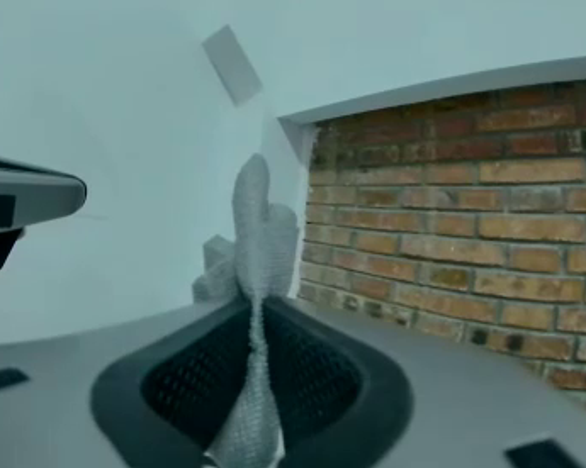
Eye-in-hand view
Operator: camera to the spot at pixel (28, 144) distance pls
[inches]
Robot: 13.9 in
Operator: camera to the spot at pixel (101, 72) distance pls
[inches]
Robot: 16.9 in
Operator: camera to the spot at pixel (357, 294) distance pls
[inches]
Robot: 27.4 in
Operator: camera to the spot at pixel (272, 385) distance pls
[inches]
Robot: 4.5 in
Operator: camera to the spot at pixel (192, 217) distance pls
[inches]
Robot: 27.8 in
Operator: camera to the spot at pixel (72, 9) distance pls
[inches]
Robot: 12.7 in
